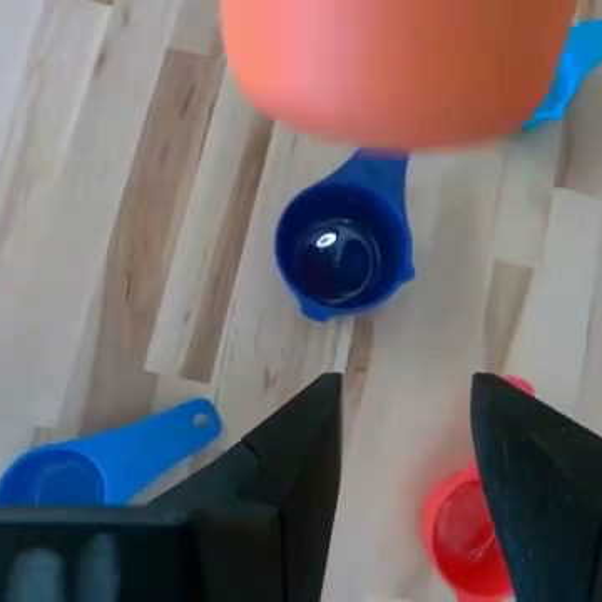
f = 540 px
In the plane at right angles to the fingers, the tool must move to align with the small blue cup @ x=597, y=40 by sixteen centimetres right and ten centimetres up.
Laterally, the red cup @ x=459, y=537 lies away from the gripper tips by five centimetres right.
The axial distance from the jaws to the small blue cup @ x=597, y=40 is thirty-five centimetres.
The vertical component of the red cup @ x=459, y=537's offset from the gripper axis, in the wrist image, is twenty-two centimetres down.
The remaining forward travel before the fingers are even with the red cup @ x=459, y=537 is nineteen centimetres.
